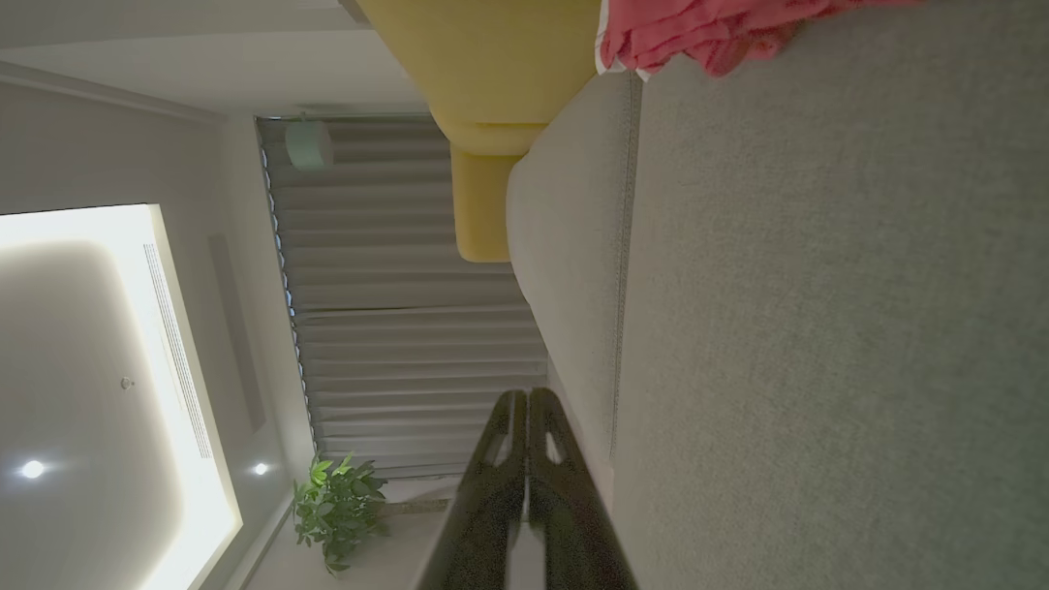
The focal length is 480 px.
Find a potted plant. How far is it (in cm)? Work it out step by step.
Pixel: (339, 506)
Opposite edges: (309, 480), (371, 536)
Size in pixels = sqrt((371 - 309)^2 + (536 - 480)^2) = 84 px
True size: about 62.5 cm
Depth = focal length * true size / size in pixels = 480 * 62.5 / 84 = 357.1 cm
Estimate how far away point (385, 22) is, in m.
0.60
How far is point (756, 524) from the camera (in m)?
0.20
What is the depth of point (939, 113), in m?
0.11
